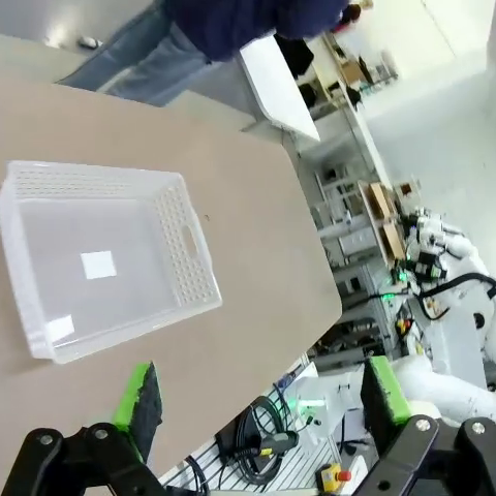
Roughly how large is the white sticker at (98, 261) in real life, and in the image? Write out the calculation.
Real size ≈ 3.4 cm
Edges: (97, 252), (100, 277)
Size in the image = √((100 - 97)² + (277 - 252)²) = 25 px
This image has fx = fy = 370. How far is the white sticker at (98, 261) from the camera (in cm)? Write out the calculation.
Depth = focal length × real size / size in the image = 370 × 3.4 / 25 = 50.3 cm
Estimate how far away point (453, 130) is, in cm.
377.1
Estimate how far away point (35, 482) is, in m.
0.084
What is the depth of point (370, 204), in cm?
231.8
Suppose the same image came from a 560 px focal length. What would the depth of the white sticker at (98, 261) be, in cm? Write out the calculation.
Depth = focal length × real size / size in the image = 560 × 3.4 / 25 = 76.2 cm
